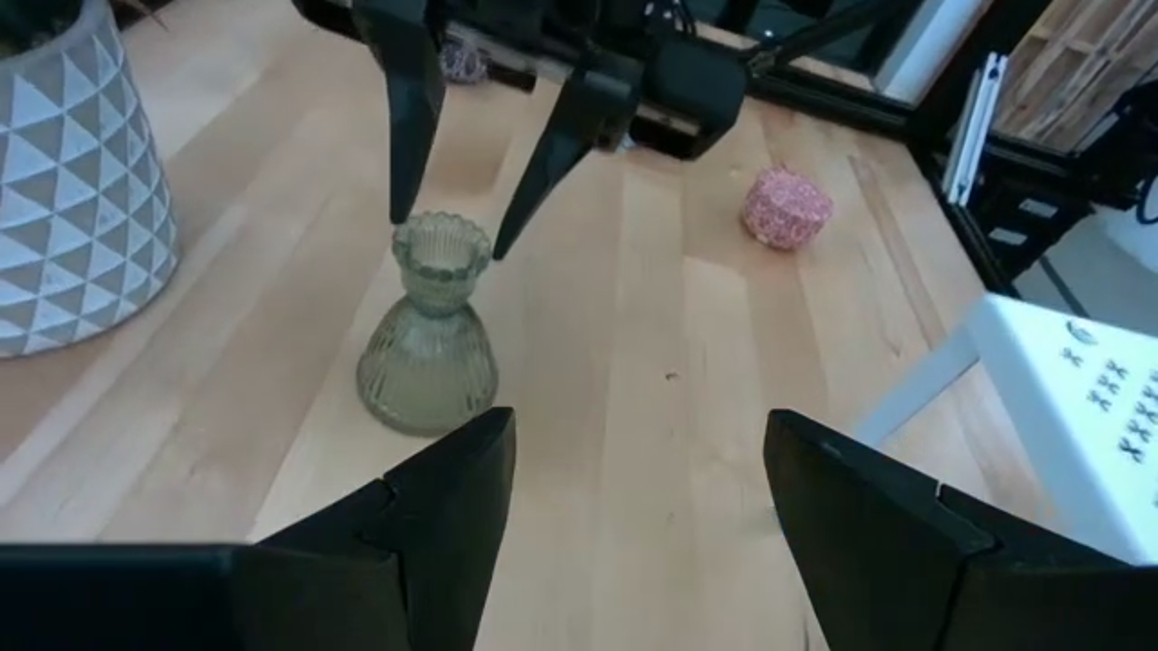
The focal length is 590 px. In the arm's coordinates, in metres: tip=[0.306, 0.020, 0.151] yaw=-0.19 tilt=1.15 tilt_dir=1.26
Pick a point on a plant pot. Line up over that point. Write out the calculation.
Plant pot: at (85, 207)
Spot straight below the gripper: below the image
Error right in the image: about -0.193 m
Error up in the image: about 0.134 m
Image right, in the arm's axes = (cos(yaw), sin(yaw)) = (cos(-0.19), sin(-0.19)) = (0.982, -0.189)
Image up, in the arm's axes = (-sin(yaw), cos(yaw)) = (0.189, 0.982)
Move = error right * image right + error up * image up = -0.193 * (0.982, -0.189) + 0.134 * (0.189, 0.982) = (-0.164, 0.168) m
Target = tip + move = (0.306, 0.020) + (-0.164, 0.168) = (0.142, 0.188) m
Length of the move = sqrt((-0.164)^2 + 0.168^2) = 0.235 m
Lined up before the move (within 0.02 m)? 0.235 >= 0.02, so no
